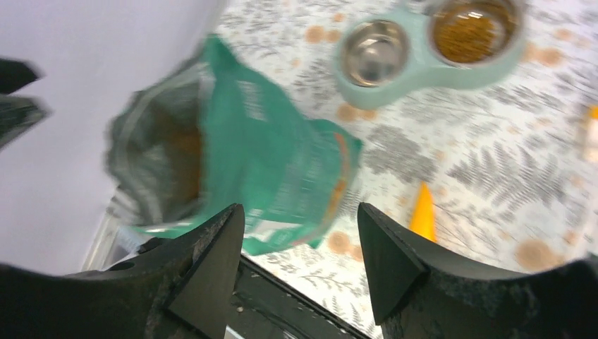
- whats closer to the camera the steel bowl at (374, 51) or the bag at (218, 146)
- The bag is the nearer one.
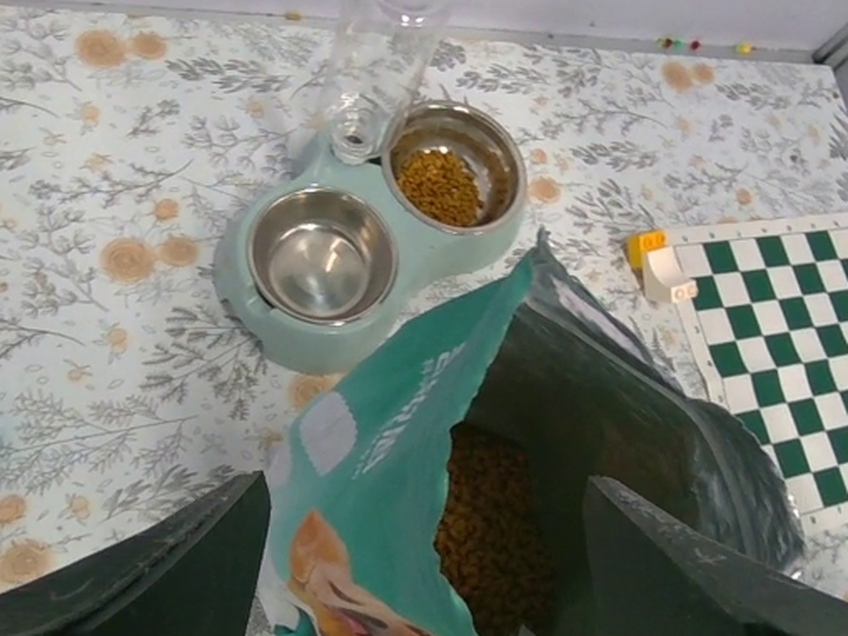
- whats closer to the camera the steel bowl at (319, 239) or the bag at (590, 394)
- The bag is the nearer one.
